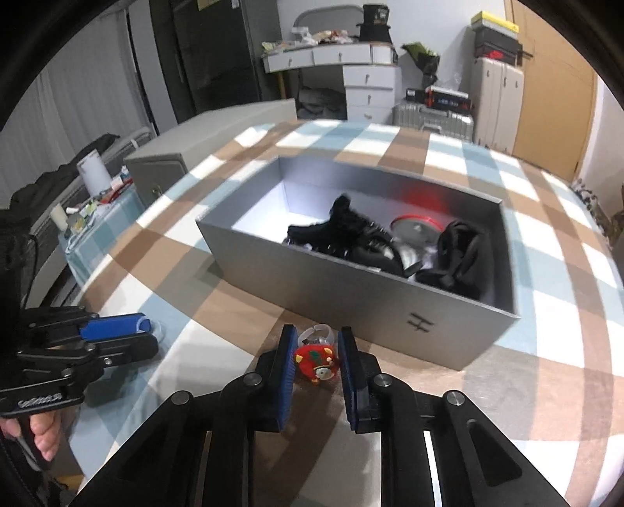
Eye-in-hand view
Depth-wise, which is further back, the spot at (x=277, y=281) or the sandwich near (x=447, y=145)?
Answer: There isn't a sandwich in this view.
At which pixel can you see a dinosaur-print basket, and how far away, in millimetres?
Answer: I'd need a view that shows the dinosaur-print basket, and this one doesn't.
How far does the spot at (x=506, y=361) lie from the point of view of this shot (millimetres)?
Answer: That's 116 millimeters.
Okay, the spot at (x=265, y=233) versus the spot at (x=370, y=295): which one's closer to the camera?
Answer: The spot at (x=370, y=295), by the look of it.
